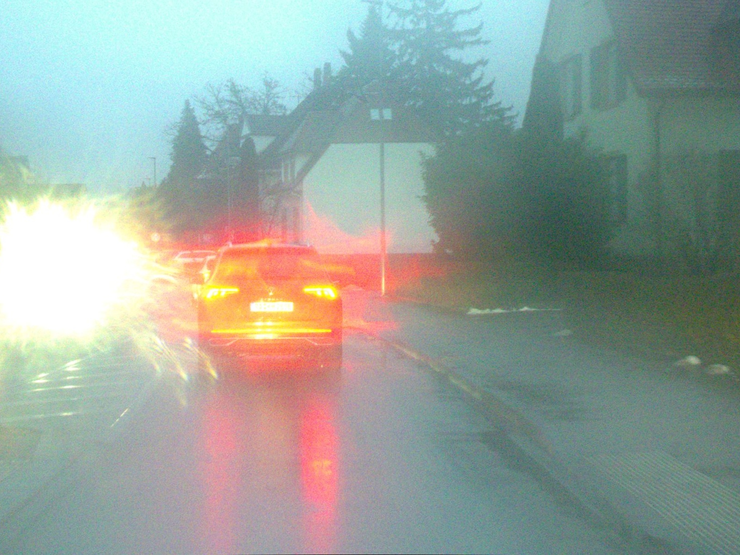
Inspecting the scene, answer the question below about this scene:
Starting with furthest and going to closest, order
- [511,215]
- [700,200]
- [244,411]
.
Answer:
1. [700,200]
2. [511,215]
3. [244,411]

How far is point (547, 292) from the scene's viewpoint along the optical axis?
3457cm

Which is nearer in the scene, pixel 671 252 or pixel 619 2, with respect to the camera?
pixel 671 252

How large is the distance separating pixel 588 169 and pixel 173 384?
17.4 meters

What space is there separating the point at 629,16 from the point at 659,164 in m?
3.81

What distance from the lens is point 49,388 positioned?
1192cm

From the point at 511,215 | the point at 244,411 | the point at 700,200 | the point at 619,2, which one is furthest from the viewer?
the point at 619,2

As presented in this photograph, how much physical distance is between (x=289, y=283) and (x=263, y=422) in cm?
166

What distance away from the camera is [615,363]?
758 inches

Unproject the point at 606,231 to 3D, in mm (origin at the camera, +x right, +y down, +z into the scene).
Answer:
(5120, -987, 34312)

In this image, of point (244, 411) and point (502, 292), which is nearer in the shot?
point (244, 411)

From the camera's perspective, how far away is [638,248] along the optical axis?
38187 millimetres

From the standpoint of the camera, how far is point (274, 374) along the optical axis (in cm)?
1866

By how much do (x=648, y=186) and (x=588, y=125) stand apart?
5.09 metres

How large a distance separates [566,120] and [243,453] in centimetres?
2388

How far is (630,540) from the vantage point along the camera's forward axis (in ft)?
27.9

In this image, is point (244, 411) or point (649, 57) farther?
point (649, 57)

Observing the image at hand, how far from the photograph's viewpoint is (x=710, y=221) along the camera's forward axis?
34.8 meters

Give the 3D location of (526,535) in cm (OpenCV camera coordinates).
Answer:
(85, 139, 863)

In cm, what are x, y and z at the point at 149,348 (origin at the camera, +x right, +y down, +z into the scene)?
(-260, 83, 1864)

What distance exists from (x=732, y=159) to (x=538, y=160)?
5.49m

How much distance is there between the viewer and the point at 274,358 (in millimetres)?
18698

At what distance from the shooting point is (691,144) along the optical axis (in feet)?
120
